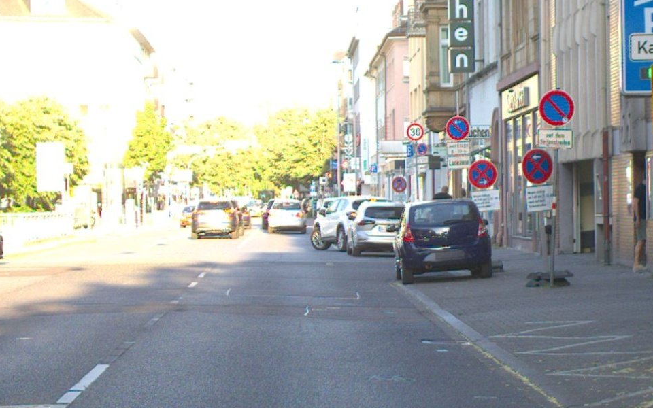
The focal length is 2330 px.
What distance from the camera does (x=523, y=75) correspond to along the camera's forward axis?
216 feet

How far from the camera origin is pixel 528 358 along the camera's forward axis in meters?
22.7

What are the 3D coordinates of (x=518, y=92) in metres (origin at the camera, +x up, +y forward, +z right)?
(3.27, 68.53, 5.65)

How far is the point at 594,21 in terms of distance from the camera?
4965 cm

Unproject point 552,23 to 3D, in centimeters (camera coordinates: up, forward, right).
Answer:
(454, 5889, 571)

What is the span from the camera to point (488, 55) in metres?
71.8

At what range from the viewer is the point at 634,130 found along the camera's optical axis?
4436cm

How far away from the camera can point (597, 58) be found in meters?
49.6

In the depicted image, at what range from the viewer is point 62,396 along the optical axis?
17870 millimetres

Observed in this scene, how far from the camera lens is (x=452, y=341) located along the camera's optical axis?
25908mm

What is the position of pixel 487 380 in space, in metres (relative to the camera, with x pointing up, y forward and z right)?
(-1.51, 20.05, 1.38)

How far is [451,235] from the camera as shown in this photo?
42605 millimetres
